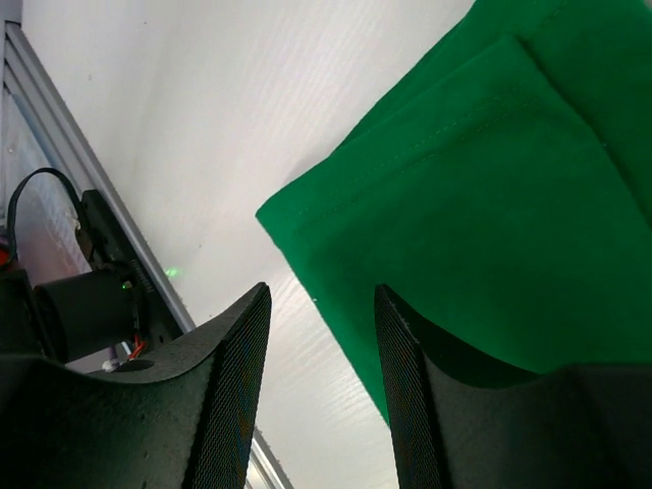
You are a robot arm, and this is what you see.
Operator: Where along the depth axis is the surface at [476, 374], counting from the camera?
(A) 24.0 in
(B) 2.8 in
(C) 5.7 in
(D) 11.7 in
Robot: B
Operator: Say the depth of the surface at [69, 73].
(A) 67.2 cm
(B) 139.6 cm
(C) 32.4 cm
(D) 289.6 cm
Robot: C
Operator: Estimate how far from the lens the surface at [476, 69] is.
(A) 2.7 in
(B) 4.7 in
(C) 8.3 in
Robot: B
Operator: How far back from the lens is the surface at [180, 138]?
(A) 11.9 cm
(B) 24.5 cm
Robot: B
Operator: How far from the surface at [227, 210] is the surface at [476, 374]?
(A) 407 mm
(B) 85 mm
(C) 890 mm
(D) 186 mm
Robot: D
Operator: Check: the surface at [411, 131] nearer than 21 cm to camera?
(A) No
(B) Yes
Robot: B
